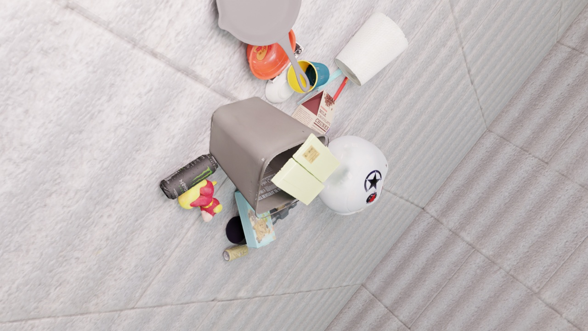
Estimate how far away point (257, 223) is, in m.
1.203
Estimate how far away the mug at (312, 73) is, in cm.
105.7
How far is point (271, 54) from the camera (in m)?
0.909
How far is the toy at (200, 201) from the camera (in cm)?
108.2
